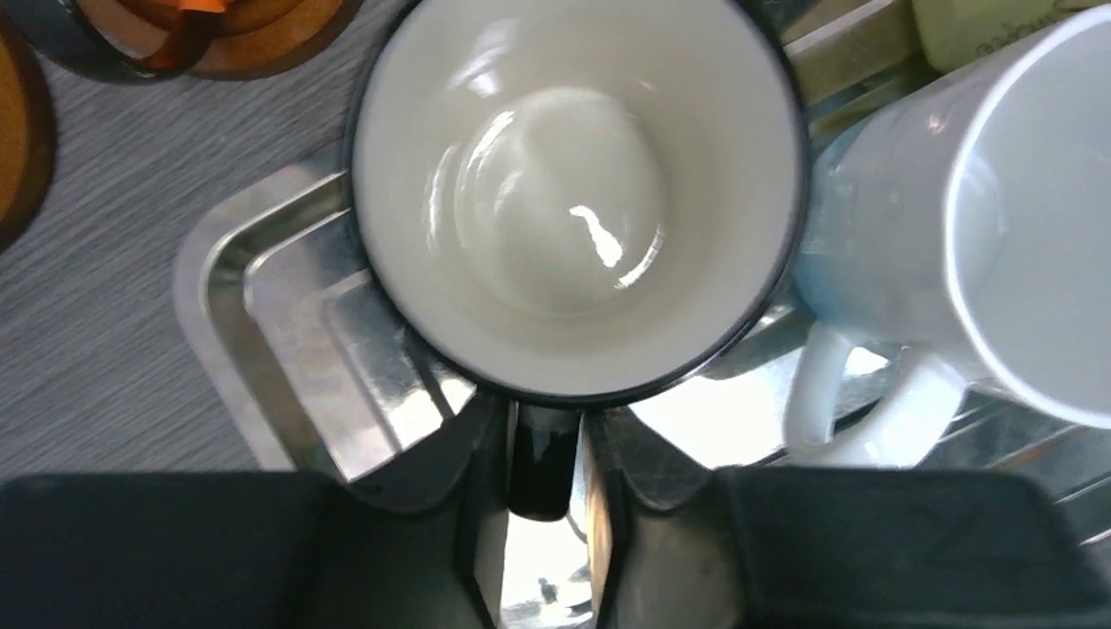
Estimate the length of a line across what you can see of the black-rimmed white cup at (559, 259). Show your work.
Actual span ≈ 8.1 cm
Endpoints: (370, 259), (790, 259)
Apparent span = 790 − 370 = 420 px
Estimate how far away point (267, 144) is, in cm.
19.9
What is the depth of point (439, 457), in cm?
8.9
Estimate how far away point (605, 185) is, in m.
0.13
